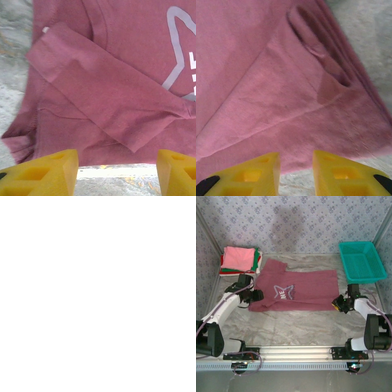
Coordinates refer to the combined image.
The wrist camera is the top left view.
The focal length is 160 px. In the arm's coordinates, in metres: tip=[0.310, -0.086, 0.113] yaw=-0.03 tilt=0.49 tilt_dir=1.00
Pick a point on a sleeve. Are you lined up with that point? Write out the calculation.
Sleeve: at (105, 102)
Going straight down, the gripper lands at: (95, 126)
Error right in the image ≈ 0.012 m
Error up in the image ≈ 0.027 m
Image right, in the arm's axes = (cos(yaw), sin(yaw)) = (cos(-0.03), sin(-0.03)) = (1.000, -0.030)
Image up, in the arm's axes = (-sin(yaw), cos(yaw)) = (0.030, 1.000)
Move = error right × image right + error up × image up = 0.012 × (1.000, -0.030) + 0.027 × (0.030, 1.000) = (0.013, 0.027) m
New position = tip + move = (0.310, -0.086) + (0.013, 0.027) = (0.323, -0.059) m
Distance to move = √(0.013² + 0.027²) = 0.030 m
Lined up (within 0.02 m)? 0.030 ≥ 0.02, so no
